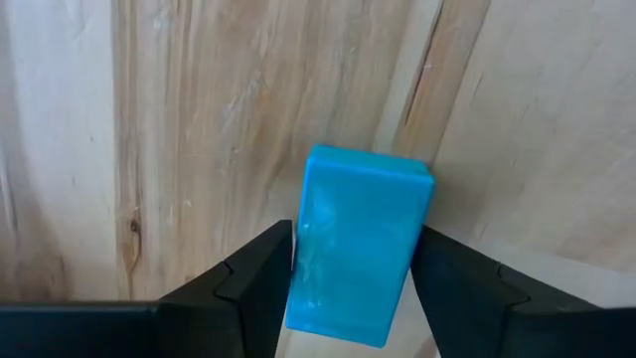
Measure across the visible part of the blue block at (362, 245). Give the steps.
True span ≈ 3.3 cm
Edge pixels: (297, 232), (410, 256)
Span in pixels = √((410 − 297)² + (256 − 232)²) = 116 px
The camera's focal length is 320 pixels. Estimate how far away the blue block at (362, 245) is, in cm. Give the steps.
Distance = focal length × true span / span in pixels = 320 × 3.3 / 116 = 9.1 cm
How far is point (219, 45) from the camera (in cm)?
9.2
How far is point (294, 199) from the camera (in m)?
0.11
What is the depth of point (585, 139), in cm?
9.1
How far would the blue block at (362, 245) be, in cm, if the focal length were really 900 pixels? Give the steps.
Distance = focal length × true span / span in pixels = 900 × 3.3 / 116 = 25.6 cm
